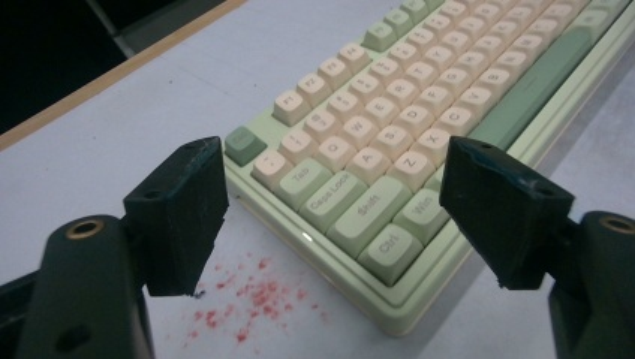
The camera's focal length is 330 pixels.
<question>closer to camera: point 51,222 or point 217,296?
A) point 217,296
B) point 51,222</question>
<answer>A</answer>
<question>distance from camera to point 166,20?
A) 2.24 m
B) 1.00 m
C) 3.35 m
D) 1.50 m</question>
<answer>D</answer>
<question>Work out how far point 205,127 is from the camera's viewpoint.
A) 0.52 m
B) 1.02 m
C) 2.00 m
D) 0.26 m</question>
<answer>D</answer>
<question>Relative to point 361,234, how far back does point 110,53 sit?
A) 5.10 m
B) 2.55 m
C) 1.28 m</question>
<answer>C</answer>
